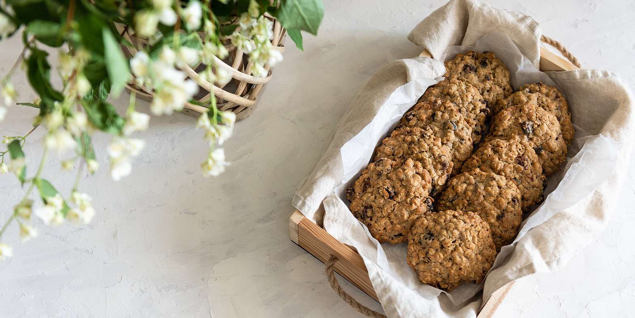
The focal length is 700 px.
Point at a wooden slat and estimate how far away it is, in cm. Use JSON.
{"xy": [330, 248], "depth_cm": 58.9}
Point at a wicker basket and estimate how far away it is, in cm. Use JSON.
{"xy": [224, 93], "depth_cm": 62.9}
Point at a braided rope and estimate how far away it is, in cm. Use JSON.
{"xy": [561, 50], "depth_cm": 68.8}
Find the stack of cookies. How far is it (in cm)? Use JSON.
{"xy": [460, 177], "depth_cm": 62.3}
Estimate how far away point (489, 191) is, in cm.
60.3
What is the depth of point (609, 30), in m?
0.773
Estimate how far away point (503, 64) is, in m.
0.697
